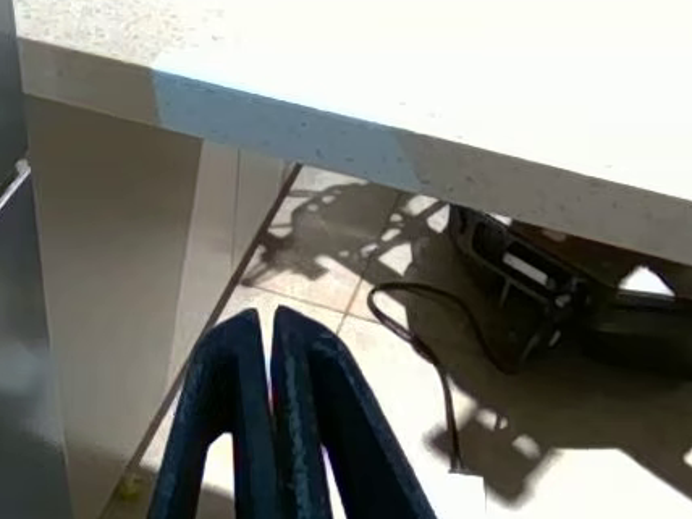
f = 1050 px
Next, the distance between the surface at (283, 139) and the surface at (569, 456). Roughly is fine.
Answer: About 39 inches.
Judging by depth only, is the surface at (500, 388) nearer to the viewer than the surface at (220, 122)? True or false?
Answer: False.
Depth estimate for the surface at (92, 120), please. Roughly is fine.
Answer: About 35 inches.
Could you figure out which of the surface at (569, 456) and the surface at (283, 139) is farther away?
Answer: The surface at (569, 456).
